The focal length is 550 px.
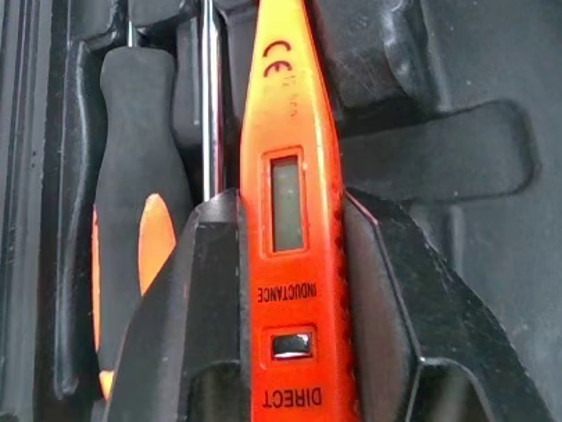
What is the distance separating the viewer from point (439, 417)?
0.064m

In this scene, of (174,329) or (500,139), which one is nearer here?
(174,329)

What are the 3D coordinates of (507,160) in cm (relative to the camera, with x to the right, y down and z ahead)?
(4.3, -1.0, 10.8)

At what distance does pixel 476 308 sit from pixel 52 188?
0.091m

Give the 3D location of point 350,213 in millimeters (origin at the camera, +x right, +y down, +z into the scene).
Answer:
(11, 0, 91)

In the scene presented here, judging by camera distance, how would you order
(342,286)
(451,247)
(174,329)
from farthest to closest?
(451,247)
(342,286)
(174,329)

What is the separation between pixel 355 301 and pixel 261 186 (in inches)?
1.00

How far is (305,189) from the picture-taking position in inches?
3.62

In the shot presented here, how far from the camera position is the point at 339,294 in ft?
0.283

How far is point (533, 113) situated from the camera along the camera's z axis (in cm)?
10.8

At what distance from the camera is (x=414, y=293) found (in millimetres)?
70

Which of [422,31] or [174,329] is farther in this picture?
[422,31]

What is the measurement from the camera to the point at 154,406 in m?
0.058

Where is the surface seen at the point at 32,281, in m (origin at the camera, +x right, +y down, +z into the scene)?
(-0.053, 0.015, 0.114)

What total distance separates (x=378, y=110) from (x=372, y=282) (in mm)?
44

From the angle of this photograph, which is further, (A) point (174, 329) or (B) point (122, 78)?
(B) point (122, 78)

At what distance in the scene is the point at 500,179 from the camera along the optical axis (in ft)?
0.353

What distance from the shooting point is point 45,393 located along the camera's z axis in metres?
0.110

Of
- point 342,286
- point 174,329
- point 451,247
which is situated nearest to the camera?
point 174,329

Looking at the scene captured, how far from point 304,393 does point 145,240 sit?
0.153 feet

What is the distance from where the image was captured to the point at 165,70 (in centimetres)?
12.0

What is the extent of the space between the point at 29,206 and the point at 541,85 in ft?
0.358

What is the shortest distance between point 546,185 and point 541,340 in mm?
28
